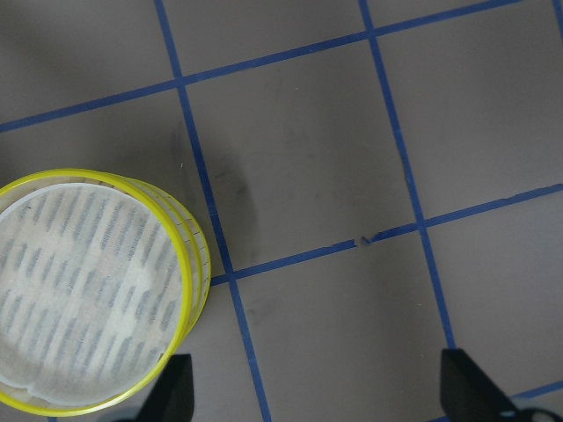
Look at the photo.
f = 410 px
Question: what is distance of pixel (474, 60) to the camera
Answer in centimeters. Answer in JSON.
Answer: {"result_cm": 49.3}

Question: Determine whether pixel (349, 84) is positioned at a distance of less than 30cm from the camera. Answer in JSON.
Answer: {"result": false}

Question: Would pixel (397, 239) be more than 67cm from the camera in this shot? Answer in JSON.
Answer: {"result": false}

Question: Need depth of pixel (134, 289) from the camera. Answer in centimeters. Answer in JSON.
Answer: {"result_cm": 39.2}

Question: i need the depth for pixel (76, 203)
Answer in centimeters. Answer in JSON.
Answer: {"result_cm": 38.8}

